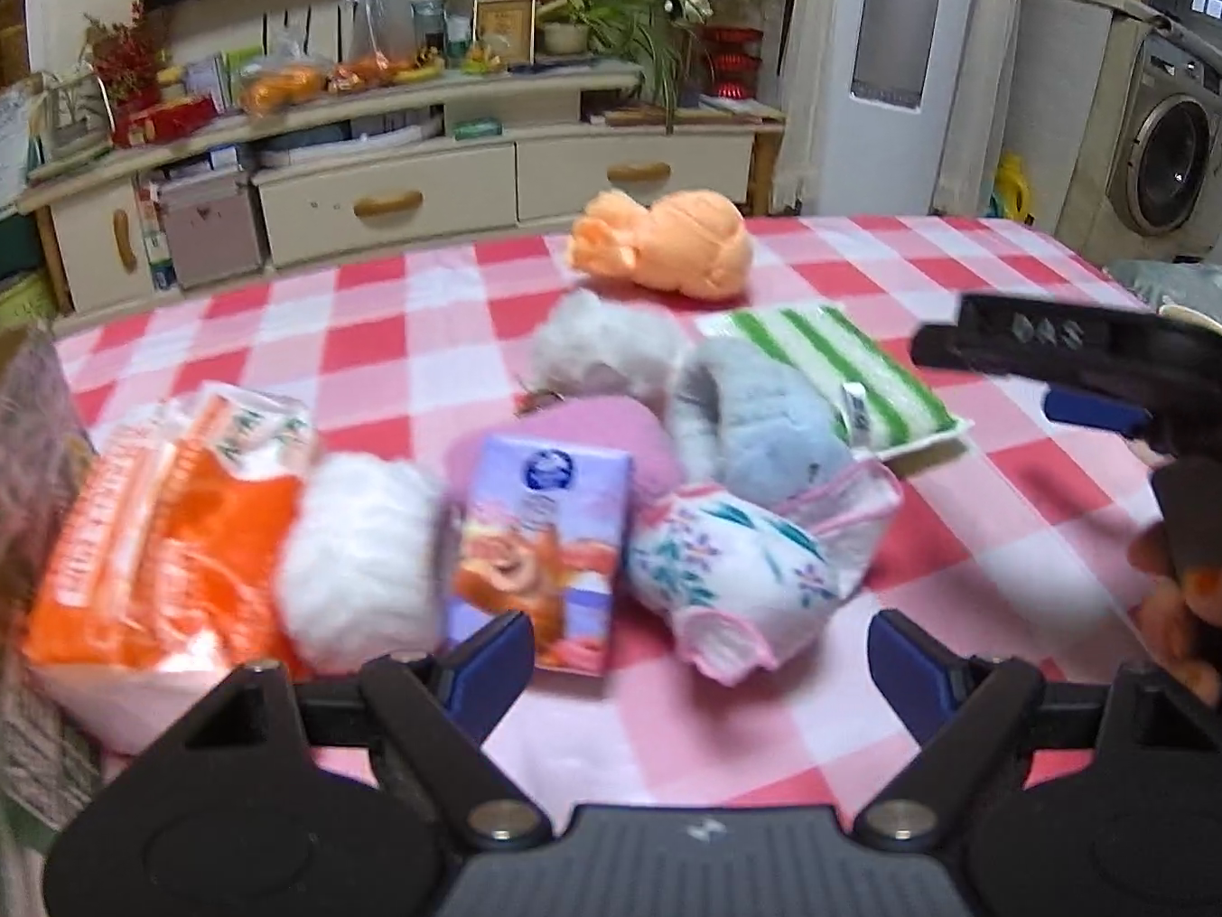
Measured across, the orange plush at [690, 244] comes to 0.056 m.
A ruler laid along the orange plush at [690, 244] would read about 0.100 m.
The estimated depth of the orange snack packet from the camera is 0.136 m.
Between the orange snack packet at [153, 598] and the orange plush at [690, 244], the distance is 0.308 m.
